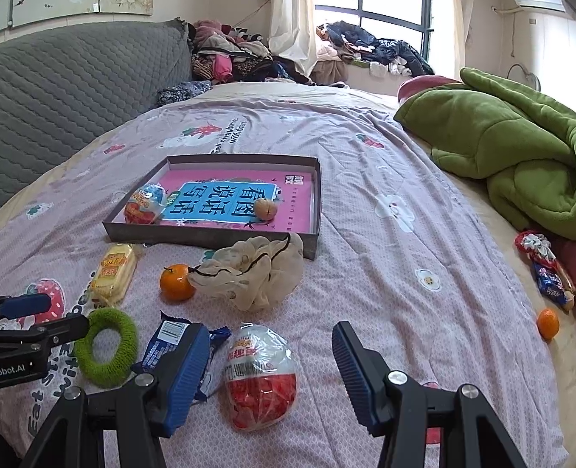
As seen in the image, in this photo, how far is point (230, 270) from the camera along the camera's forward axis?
211 millimetres

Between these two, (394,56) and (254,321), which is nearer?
(254,321)

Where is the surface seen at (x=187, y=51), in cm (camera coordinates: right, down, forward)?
(-69.0, -135.3, 144.4)

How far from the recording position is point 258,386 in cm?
14.1

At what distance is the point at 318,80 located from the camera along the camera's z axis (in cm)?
228.3

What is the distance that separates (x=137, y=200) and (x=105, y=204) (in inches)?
5.61

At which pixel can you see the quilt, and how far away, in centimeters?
[403, 303], 23.6 centimeters

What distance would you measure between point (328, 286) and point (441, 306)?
0.13 meters

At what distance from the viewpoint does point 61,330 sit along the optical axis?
0.12 metres

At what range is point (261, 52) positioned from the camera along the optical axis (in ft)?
5.73

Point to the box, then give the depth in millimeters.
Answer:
[318,218], 317 millimeters

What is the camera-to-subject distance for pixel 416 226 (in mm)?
354

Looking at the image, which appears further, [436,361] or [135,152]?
[135,152]

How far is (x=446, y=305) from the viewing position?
23.9cm

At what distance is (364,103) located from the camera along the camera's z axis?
1113 millimetres

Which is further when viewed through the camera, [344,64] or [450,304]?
[344,64]

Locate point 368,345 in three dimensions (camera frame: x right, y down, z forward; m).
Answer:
(0.073, 0.097, 0.209)

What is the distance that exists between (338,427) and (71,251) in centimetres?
40.9

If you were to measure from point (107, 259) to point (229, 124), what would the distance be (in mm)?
556

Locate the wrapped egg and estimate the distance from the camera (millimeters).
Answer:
[260, 382], 143 millimeters
